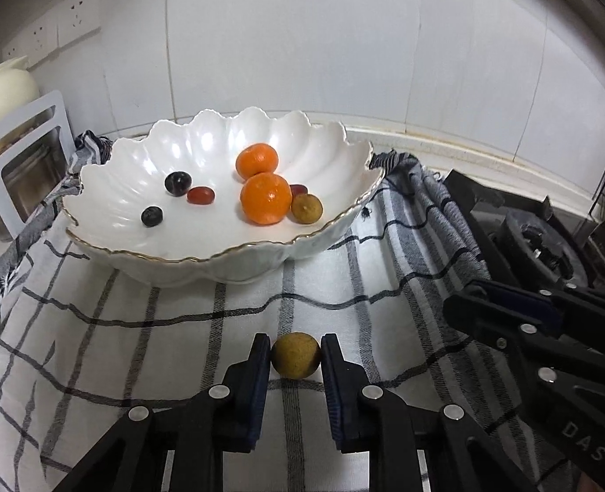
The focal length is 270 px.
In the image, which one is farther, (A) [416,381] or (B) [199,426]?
(A) [416,381]

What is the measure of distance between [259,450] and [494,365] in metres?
0.153

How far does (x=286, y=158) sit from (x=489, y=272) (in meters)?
0.252

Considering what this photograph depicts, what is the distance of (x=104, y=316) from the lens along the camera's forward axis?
16.1 centimetres

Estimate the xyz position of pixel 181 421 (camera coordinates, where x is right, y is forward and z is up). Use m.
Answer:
(-0.037, 0.063, -0.052)

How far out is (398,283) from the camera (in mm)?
197

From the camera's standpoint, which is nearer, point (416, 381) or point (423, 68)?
point (416, 381)

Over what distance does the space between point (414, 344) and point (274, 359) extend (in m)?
0.101

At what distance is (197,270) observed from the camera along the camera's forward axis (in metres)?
0.134

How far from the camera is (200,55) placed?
0.277 metres

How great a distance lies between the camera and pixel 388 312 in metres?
0.182

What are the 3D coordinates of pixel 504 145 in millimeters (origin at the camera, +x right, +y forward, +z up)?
(372, 372, 197)

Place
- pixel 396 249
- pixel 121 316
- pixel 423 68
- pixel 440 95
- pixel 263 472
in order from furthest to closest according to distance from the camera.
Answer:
pixel 440 95, pixel 423 68, pixel 396 249, pixel 121 316, pixel 263 472

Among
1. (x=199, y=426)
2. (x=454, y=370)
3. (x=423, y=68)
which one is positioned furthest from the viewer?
(x=423, y=68)

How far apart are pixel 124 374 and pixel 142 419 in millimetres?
108

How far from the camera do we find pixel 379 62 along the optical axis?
11.75 inches

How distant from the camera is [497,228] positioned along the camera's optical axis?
0.228m

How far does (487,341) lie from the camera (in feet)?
0.306

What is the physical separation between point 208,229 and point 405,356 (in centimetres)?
19.0

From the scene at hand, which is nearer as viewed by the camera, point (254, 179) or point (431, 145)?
point (254, 179)

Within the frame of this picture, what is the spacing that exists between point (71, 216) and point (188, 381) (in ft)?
0.505

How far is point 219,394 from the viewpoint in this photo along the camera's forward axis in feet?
0.237

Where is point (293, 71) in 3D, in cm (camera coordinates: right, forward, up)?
(-1.0, 30.8, 23.6)
